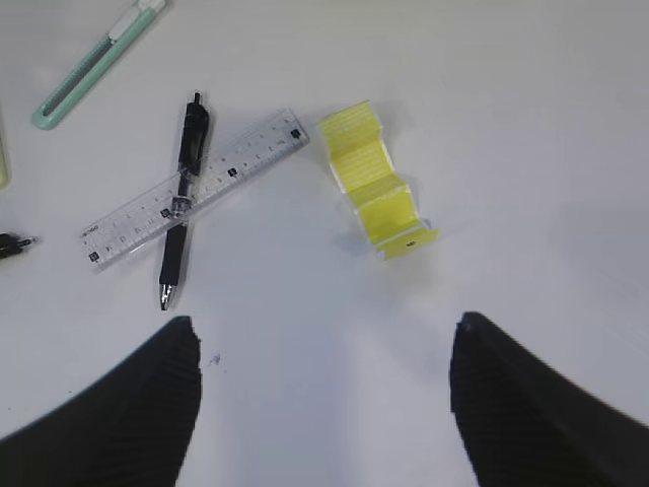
**Question:** how far till the fingertips are even with the mint knife located at x=91, y=66
Roughly is fine.
**Answer:** approximately 28 cm

**Question:** Relative to my fingertips, how far to the side is the ruler located at x=233, y=168? Roughly is fine.
**Answer:** left by 5 cm

**Question:** Which side of the fingers is the mint knife located at x=91, y=66 on, and how far over? Roughly is fine.
**Answer:** left by 16 cm

**Question:** Which one, up or down in the camera frame, makes the tool point straight at the mint knife located at x=91, y=66?
**Answer:** up

**Question:** Relative to the gripper, is the pen located at x=181, y=203 on the left?
**Answer:** yep

**Question:** Work out how far left or right the yellow waste paper located at x=376, y=188 is from the claw. Roughly is fine.
**Answer:** right by 4 cm

